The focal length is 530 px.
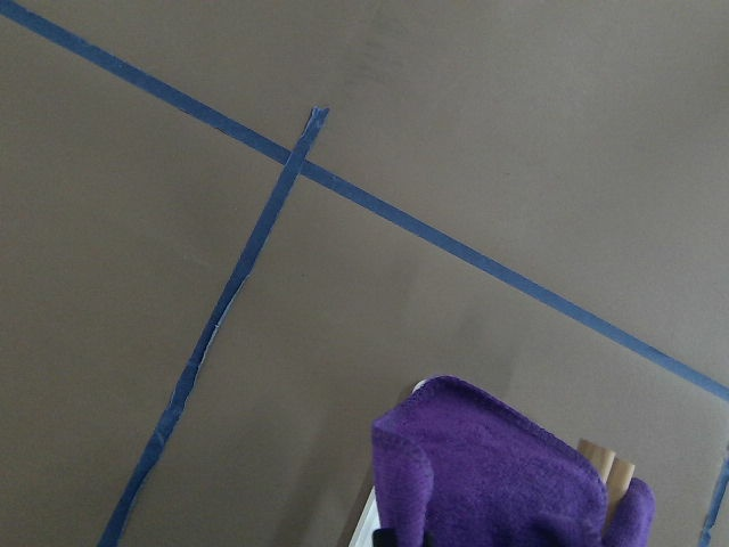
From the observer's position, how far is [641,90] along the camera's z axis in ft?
1.34

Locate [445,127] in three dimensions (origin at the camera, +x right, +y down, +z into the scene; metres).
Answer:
(0.055, -0.102, 0.363)

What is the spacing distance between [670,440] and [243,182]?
0.36m

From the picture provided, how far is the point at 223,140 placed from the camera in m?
0.32

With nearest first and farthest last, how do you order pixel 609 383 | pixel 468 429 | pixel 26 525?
1. pixel 468 429
2. pixel 26 525
3. pixel 609 383

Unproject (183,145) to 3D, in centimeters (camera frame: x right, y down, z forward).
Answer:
(-10.8, -7.8, 31.6)

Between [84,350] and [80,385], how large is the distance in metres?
0.02

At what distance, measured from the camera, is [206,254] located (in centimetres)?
31.6

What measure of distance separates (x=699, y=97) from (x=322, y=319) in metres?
0.35

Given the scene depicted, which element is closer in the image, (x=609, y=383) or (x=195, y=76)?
(x=195, y=76)

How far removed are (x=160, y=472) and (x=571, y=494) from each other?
0.726ft

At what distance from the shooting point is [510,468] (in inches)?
9.38

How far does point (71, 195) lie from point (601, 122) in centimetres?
36.5

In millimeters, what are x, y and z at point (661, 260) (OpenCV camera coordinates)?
(228, -13, 407)

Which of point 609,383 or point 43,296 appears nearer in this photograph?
point 43,296

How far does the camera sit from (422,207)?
35.5 cm

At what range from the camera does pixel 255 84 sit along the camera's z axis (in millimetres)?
329

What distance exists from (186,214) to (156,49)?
0.327 feet

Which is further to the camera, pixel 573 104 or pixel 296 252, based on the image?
pixel 573 104

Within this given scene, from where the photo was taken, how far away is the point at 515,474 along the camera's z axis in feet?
0.78

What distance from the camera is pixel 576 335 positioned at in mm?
384

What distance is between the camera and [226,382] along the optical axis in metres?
0.32

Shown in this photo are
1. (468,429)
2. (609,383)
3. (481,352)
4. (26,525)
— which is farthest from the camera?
(609,383)
